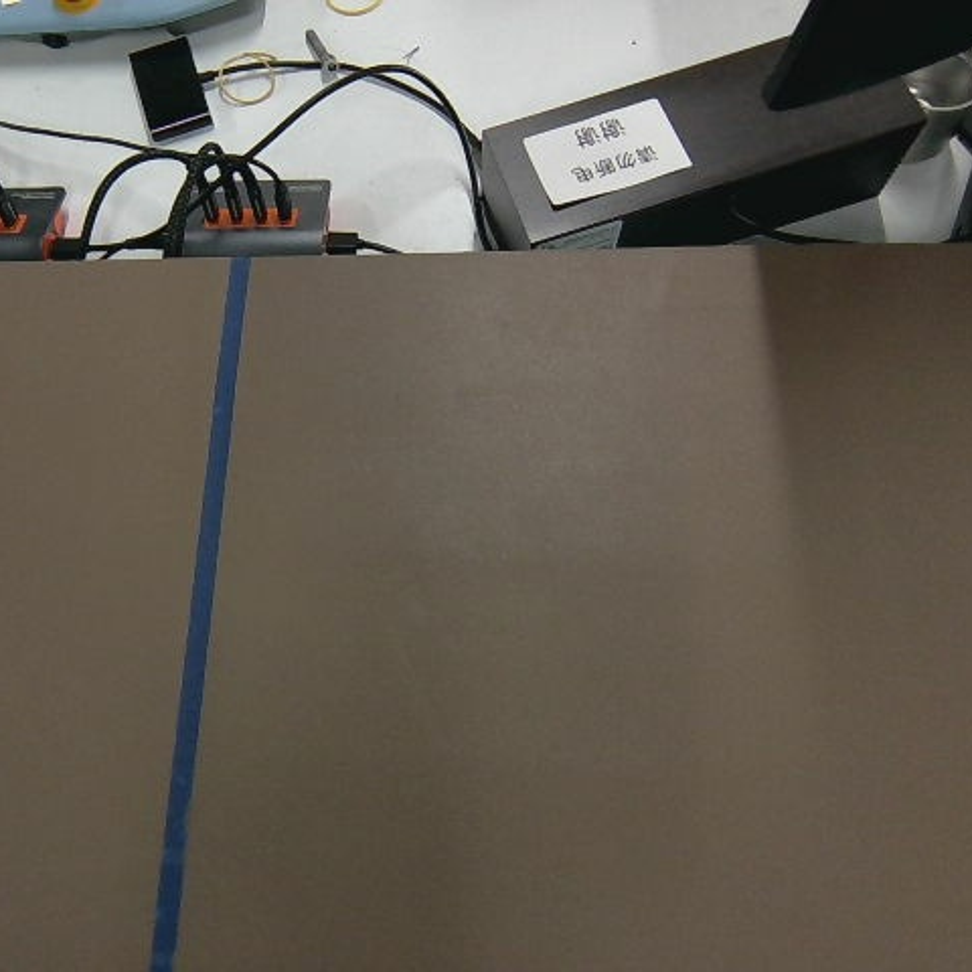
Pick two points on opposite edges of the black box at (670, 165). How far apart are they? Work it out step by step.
Physical span ≈ 23.1 cm
Edge pixels: (495, 220), (907, 93)
Span in pixels = sqrt((907 - 495)^2 + (220 - 93)^2) = 431 px
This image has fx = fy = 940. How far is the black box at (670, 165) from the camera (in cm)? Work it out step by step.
Depth = focal length * physical span / span in pixels = 940 * 23.1 / 431 = 50.4 cm
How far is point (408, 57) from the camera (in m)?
0.638
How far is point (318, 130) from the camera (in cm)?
62.4
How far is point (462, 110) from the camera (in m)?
0.620
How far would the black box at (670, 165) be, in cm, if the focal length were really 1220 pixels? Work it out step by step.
Depth = focal length * physical span / span in pixels = 1220 * 23.1 / 431 = 65.4 cm
